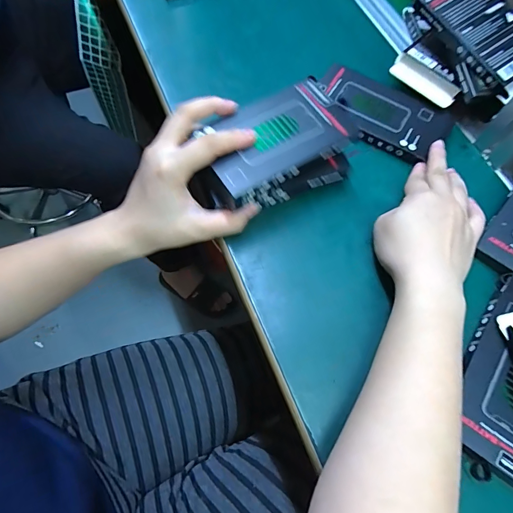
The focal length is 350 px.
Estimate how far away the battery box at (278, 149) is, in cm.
30.7
